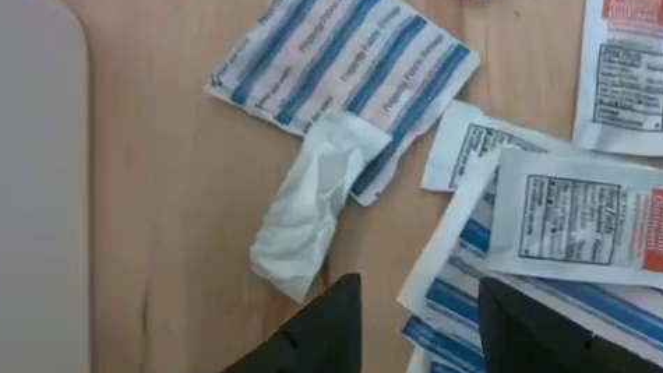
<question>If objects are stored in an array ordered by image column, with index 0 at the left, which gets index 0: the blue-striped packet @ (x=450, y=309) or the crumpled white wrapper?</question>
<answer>the crumpled white wrapper</answer>
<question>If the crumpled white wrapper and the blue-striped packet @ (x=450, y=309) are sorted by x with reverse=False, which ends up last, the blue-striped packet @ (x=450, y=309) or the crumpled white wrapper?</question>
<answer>the blue-striped packet</answer>
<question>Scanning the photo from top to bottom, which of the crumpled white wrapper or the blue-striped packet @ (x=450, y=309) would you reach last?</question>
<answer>the blue-striped packet</answer>
